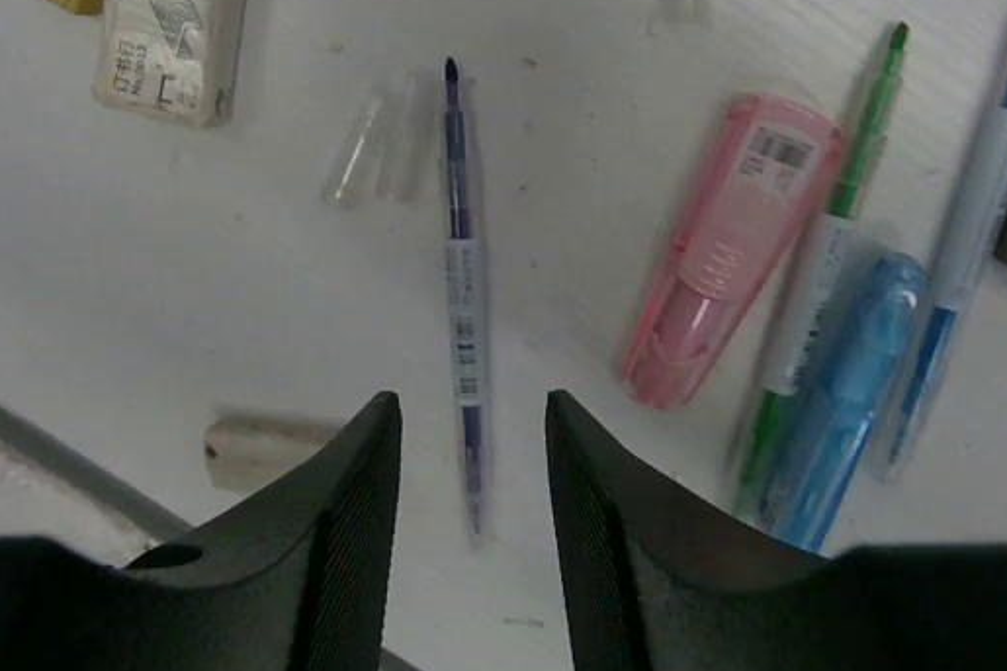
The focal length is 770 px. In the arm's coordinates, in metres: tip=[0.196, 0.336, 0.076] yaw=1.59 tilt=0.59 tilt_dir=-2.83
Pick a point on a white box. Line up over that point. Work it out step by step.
White box: at (176, 6)
Going straight down, the gripper lands at: (521, 288)
Offset right in the picture ≈ -0.084 m
Offset up in the picture ≈ 0.073 m
Picture right, in the arm's axes = (cos(yaw), sin(yaw)) = (cos(1.59), sin(1.59)) = (-0.019, 1.000)
Picture up, in the arm's axes = (-sin(yaw), cos(yaw)) = (-1.000, -0.019)
Move = offset right × picture right + offset up × picture up = -0.084 × (-0.019, 1.000) + 0.073 × (-1.000, -0.019) = (-0.071, -0.085) m
New position = tip + move = (0.196, 0.336) + (-0.071, -0.085) = (0.125, 0.251) m
Distance to move = √((-0.071)² + (-0.085)²) = 0.111 m
Lined up before the move (within 0.02 m)? 0.111 ≥ 0.02, so no
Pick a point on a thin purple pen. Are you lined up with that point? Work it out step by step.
Thin purple pen: at (462, 284)
Going straight down, the gripper lands at: (521, 288)
Offset right in the picture ≈ -0.016 m
Offset up in the picture ≈ 0.000 m
Picture right, in the arm's axes = (cos(yaw), sin(yaw)) = (cos(1.59), sin(1.59)) = (-0.019, 1.000)
Picture up, in the arm's axes = (-sin(yaw), cos(yaw)) = (-1.000, -0.019)
Move = offset right × picture right + offset up × picture up = -0.016 × (-0.019, 1.000) + 0.000 × (-1.000, -0.019) = (0.000, -0.016) m
New position = tip + move = (0.196, 0.336) + (0.000, -0.016) = (0.196, 0.320) m
Distance to move = √(0.000² + (-0.016)²) = 0.016 m
Lined up (within 0.02 m)? 0.016 < 0.02, so yes
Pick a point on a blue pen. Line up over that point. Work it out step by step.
Blue pen: at (994, 186)
Going straight down, the gripper lands at: (521, 288)
Offset right in the picture ≈ 0.112 m
Offset up in the picture ≈ 0.033 m
Picture right, in the arm's axes = (cos(yaw), sin(yaw)) = (cos(1.59), sin(1.59)) = (-0.019, 1.000)
Picture up, in the arm's axes = (-sin(yaw), cos(yaw)) = (-1.000, -0.019)
Move = offset right × picture right + offset up × picture up = 0.112 × (-0.019, 1.000) + 0.033 × (-1.000, -0.019) = (-0.035, 0.111) m
New position = tip + move = (0.196, 0.336) + (-0.035, 0.111) = (0.161, 0.447) m
Distance to move = √((-0.035)² + 0.111²) = 0.116 m
Lined up before the move (within 0.02 m)? 0.116 ≥ 0.02, so no
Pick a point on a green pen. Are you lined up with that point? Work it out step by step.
Green pen: at (828, 245)
Going straight down, the gripper lands at: (521, 288)
Offset right in the picture ≈ 0.075 m
Offset up in the picture ≈ 0.018 m
Picture right, in the arm's axes = (cos(yaw), sin(yaw)) = (cos(1.59), sin(1.59)) = (-0.019, 1.000)
Picture up, in the arm's axes = (-sin(yaw), cos(yaw)) = (-1.000, -0.019)
Move = offset right × picture right + offset up × picture up = 0.075 × (-0.019, 1.000) + 0.018 × (-1.000, -0.019) = (-0.019, 0.075) m
New position = tip + move = (0.196, 0.336) + (-0.019, 0.075) = (0.177, 0.411) m
Distance to move = √((-0.019)² + 0.075²) = 0.077 m
Lined up (within 0.02 m)? 0.077 ≥ 0.02, so no
